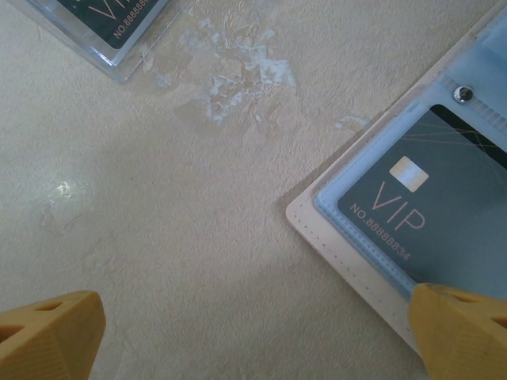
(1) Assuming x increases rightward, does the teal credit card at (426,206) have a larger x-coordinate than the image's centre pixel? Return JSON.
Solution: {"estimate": "yes"}
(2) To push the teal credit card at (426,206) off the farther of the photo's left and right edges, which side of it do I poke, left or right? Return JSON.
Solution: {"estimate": "right"}
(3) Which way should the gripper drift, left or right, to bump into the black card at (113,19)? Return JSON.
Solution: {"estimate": "left"}
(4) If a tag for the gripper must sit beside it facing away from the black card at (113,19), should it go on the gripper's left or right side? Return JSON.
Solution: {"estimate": "right"}
